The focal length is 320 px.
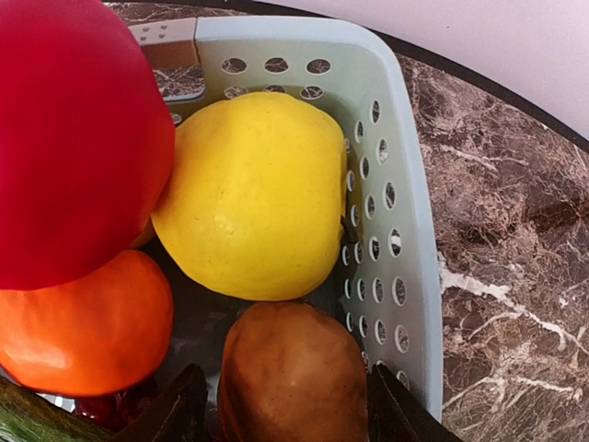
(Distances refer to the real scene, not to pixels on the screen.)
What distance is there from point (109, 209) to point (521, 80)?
0.298m

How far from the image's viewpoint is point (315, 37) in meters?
0.088

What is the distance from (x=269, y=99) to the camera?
0.305ft

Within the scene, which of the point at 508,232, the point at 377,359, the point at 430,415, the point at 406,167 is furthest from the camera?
the point at 508,232

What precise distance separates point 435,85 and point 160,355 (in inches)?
8.85

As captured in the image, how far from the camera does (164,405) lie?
2.61 inches

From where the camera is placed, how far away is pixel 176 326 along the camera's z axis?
0.143 metres

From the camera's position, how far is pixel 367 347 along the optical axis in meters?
0.111

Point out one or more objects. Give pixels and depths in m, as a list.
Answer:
- yellow fruit [253,197]: 0.084 m
- red fruit [74,138]: 0.048 m

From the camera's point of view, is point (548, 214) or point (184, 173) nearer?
point (184, 173)

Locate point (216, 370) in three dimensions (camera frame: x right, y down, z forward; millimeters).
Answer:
(-34, 73, 140)

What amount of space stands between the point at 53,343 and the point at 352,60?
132mm

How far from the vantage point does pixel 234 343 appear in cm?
10.6

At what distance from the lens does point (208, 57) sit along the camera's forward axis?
0.310 feet

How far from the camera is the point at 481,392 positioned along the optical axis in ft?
0.502

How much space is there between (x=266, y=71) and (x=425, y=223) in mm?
73

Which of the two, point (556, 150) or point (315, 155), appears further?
point (556, 150)

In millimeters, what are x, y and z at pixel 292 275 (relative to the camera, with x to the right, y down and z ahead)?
(2, 16, 92)
